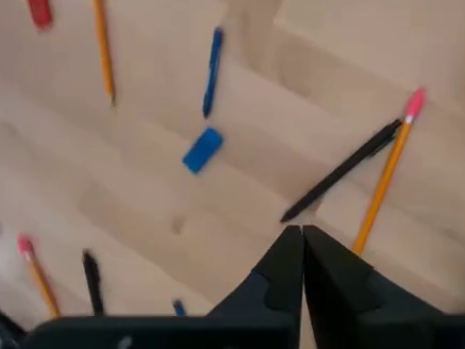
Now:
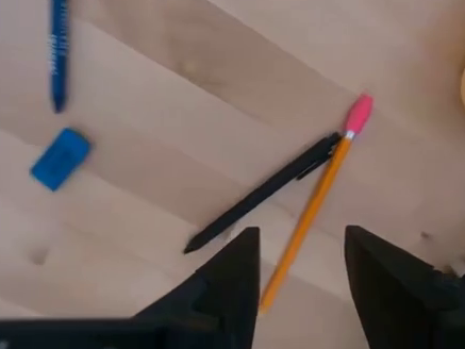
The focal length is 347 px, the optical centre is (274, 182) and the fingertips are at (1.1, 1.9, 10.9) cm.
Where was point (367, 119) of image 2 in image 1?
[422, 105]
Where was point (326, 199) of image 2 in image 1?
[394, 176]
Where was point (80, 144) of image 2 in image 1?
[216, 138]
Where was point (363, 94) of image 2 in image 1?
[419, 88]
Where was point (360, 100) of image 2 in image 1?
[416, 92]
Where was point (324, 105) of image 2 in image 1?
[387, 99]
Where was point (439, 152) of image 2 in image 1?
out of view
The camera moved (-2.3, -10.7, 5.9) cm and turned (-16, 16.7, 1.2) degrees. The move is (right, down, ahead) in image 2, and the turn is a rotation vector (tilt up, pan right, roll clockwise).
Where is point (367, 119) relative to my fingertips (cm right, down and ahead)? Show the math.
Match in image 1: (422, 105)
Lens distortion: small
Corrected for the turn = (422, 105) rotated by (16, -16.7, -1.2) degrees = (319, 2)
Parallax in y = 2 − 119 = -117 px
Pixels from centre = 2 − 182 = -180 px
Depth = (focal length × move down − pixels from centre × move ahead) / parallax = (347 × (-10.7) − (-180) × 5.9) / (-117) = (-3712.9 − (-1062)) / (-117) = -2650.9 / (-117) = 22.7 cm
Right of the camera = (x − centre x) × depth / focal length = (367 − 274) × 22.7 / 347 = 6.1 cm
Down from the camera = (y − centre y) × depth / focal length = (119 − 182) × 22.7 / 347 = -4.1 cm
Offset = (right, down, depth) − fingertips = (6.1, -4.1, 22.7) − (1.1, 1.9, 10.9) = (5.0, -6.0, 11.8) cm
Between the fingers? no
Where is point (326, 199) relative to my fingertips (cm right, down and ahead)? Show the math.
Match in image 1: (394, 176)
Lens distortion: small
Corrected for the turn = (394, 176) rotated by (16, -16.7, -1.2) degrees = (289, 77)
Parallax in y = 77 − 199 = -122 px
Pixels from centre = 77 − 182 = -105 px
Depth = (focal length × move down − pixels from centre × move ahead) / parallax = (347 × (-10.7) − (-105) × 5.9) / (-122) = (-3712.9 − (-619.5)) / (-122) = -3093.4 / (-122) = 25.4 cm
Right of the camera = (x − centre x) × depth / focal length = (326 − 274) × 25.4 / 347 = 3.8 cm
Down from the camera = (y − centre y) × depth / focal length = (199 − 182) × 25.4 / 347 = 1.2 cm
Offset = (right, down, depth) − fingertips = (3.8, 1.2, 25.4) − (1.1, 1.9, 10.9) = (2.7, -0.7, 14.5) cm
Between the fingers? no
